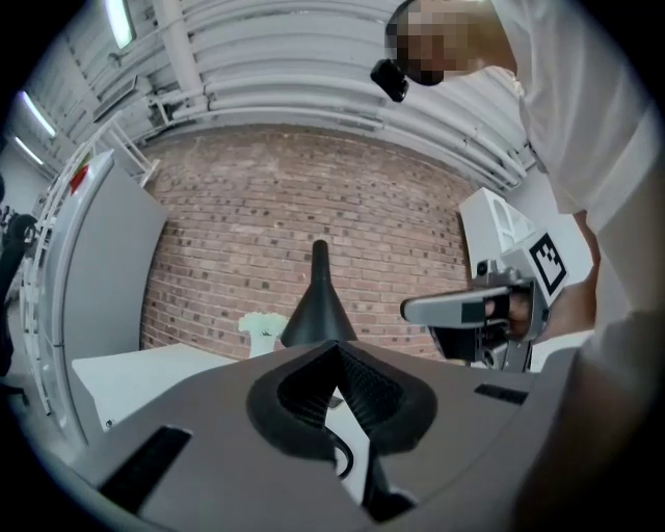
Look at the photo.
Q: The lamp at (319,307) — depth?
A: approx. 10.6 inches
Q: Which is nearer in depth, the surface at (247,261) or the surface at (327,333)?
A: the surface at (327,333)
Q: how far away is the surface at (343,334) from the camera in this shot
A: approx. 10.0 inches
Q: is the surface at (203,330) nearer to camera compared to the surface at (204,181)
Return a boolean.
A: true
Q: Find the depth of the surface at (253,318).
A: approx. 15.3 inches
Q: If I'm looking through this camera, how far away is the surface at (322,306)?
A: approx. 10.7 inches
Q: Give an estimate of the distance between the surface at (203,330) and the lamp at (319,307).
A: approx. 32.0 inches
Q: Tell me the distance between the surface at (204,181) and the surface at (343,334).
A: approx. 52.4 inches
